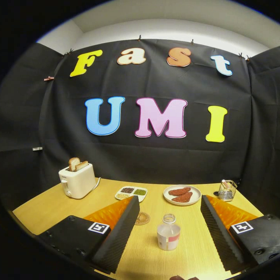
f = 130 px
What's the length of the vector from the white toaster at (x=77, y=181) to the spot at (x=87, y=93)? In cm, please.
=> 73.5 centimetres.
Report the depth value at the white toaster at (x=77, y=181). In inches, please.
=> 21.9 inches.
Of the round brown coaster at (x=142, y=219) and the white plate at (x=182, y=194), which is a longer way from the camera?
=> The white plate.
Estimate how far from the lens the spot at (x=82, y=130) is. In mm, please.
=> 922 millimetres.
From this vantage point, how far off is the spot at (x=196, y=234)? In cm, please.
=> 27.1 centimetres.
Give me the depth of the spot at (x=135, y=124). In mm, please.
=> 856 millimetres.
